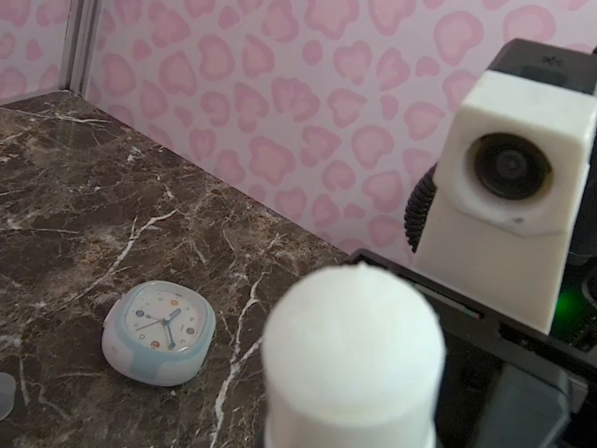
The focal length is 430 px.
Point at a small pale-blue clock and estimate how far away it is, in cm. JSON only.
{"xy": [161, 321], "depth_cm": 43.2}
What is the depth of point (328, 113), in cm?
72.8
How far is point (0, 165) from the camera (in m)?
0.541
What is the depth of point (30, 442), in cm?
33.4
